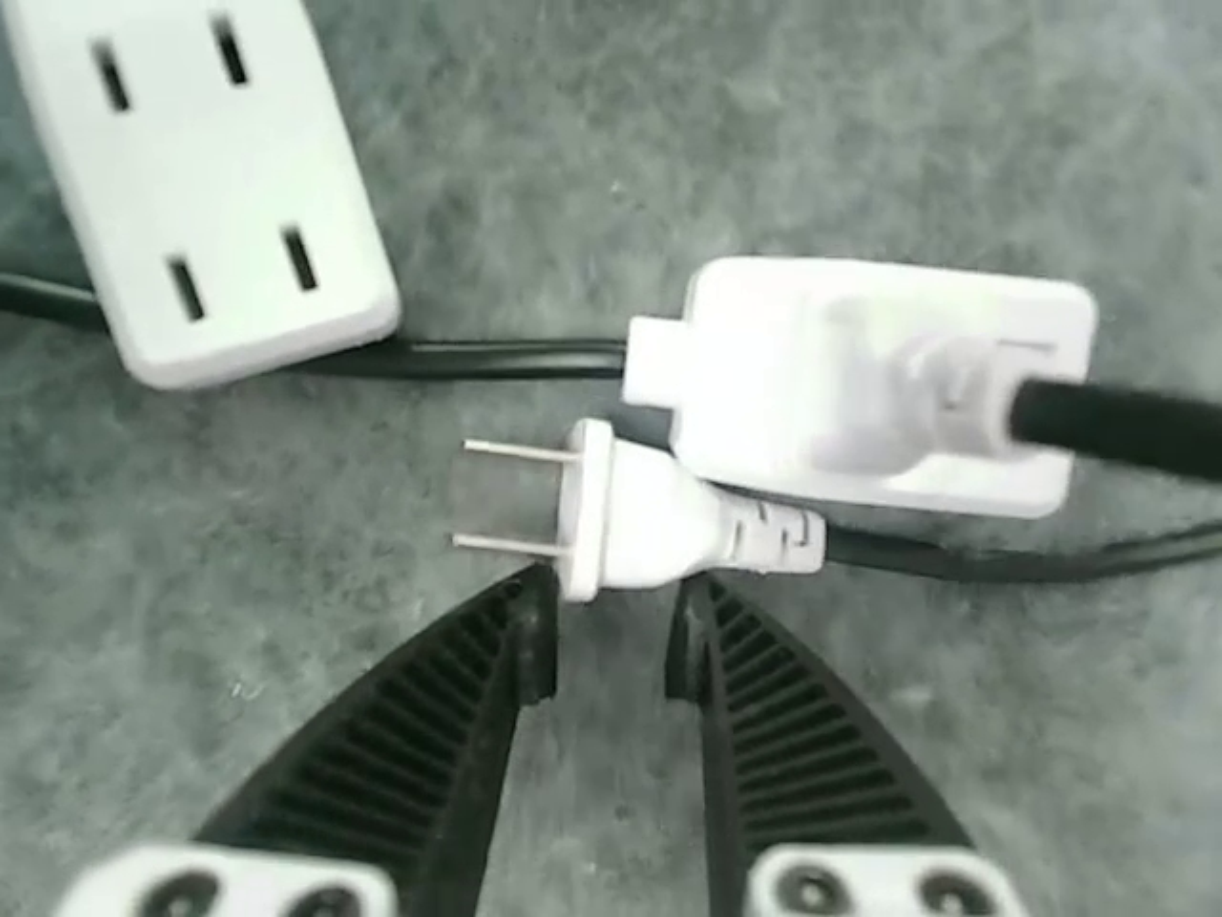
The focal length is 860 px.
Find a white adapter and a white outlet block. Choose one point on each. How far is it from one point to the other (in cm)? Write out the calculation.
White adapter: at (879, 392), depth ≈ 9.5 cm
White outlet block: at (201, 174), depth ≈ 9.1 cm
Difference in the image plane ≈ 7.6 cm
Depth difference = 9.5 − 9.1 = 0.4 cm
Total distance = √(difference in the image plane² + depth difference²) = √(7.6² + 0.4²) = 7.6 cm
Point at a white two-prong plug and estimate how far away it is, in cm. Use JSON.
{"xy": [642, 532], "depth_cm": 11.1}
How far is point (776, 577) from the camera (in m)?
0.129
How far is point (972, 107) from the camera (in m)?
0.118
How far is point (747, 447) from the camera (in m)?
0.103
